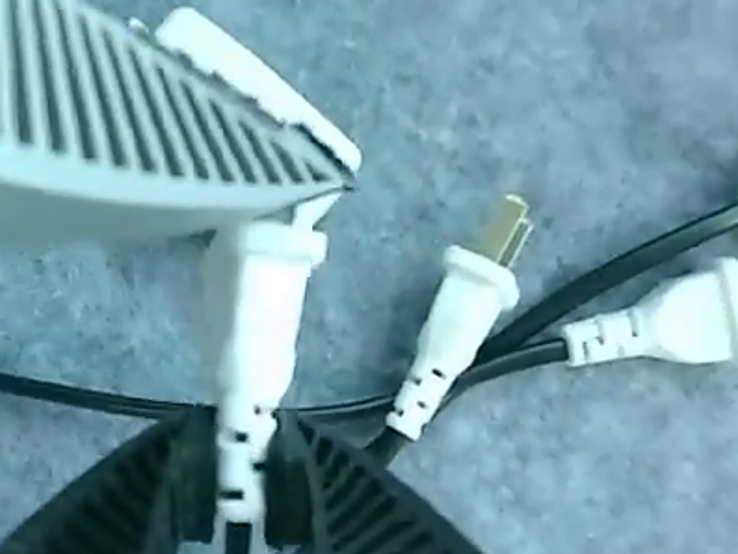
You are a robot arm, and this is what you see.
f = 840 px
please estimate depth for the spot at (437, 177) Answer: I'd say 19.1 centimetres.
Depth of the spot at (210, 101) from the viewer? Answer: Looks like 10.7 centimetres.
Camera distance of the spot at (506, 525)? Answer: Around 19.0 centimetres.
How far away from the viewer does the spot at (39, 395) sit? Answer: Roughly 17.2 centimetres from the viewpoint.
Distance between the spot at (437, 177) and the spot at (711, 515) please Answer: About 9.8 centimetres, straight-line.
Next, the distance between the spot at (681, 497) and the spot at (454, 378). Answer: Somewhere around 6.1 centimetres.
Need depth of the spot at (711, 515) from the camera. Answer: 19.6 centimetres, roughly.
